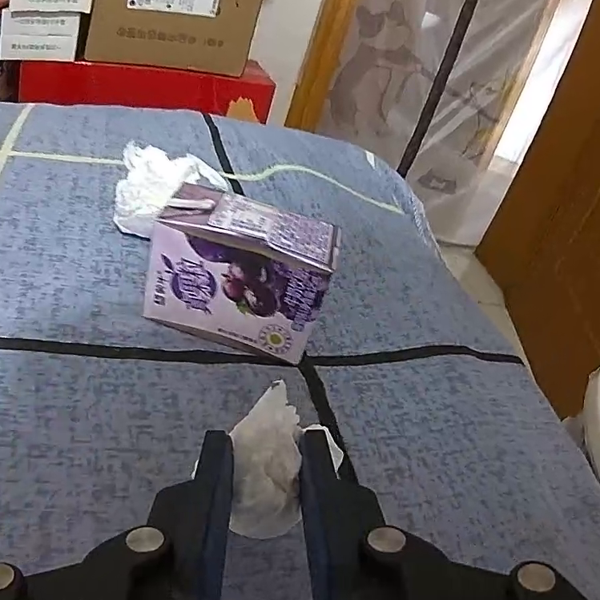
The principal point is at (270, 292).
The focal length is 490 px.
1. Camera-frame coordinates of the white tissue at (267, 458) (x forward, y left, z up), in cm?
[12.4, 0.0, -3.7]
